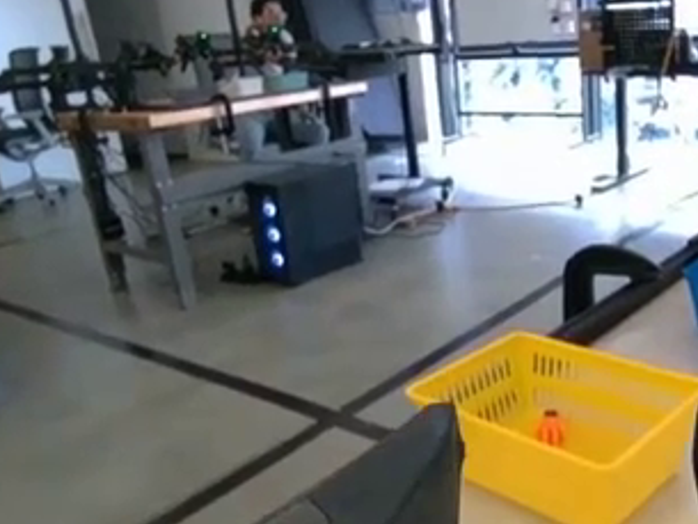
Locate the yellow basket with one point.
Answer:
(557, 426)

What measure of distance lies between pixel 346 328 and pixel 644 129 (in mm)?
2501

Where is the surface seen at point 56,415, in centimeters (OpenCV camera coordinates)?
(-93.7, 51.1, 264.9)

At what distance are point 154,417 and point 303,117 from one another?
1793 millimetres

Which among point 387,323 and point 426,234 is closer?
point 387,323

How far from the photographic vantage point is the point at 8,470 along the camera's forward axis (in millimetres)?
2329

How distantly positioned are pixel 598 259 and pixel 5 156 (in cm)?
490.1

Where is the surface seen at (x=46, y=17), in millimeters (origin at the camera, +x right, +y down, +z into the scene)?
(-1626, -1350, 4638)

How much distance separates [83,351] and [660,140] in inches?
131.40

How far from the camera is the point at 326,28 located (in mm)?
3868

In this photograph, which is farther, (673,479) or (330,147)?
(330,147)

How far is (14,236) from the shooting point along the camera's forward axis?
16.639 ft

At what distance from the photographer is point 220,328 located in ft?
10.622

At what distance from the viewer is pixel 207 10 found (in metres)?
4.434

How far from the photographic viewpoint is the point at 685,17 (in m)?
3.572

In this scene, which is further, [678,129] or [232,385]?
[678,129]

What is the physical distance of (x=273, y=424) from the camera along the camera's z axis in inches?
93.21

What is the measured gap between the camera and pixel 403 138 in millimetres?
4592
